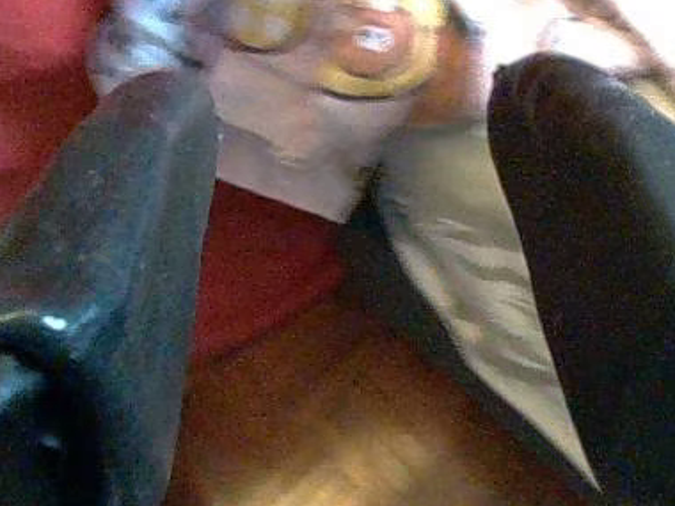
Query: Can you tell me which is farther away, the point at (151, 476) or the point at (251, 116)? Tell me briefly.
Result: Probably the point at (251, 116).
Query: Can you tell me which is farther away, the point at (306, 501) or the point at (63, 219)? Tell me briefly.
Result: Probably the point at (306, 501).
Query: Can you tell me which is farther away, the point at (192, 48) or the point at (553, 210)? Tell me briefly.
Result: Probably the point at (192, 48).
Query: Would the point at (190, 39) be more than 30 centimetres from the camera in this shot? (yes/no)
Result: yes
Query: In three-dimensional space, how far apart are the point at (190, 39) and the point at (63, 219) (cm)? Tell me briefly.
Result: ~41.1 centimetres
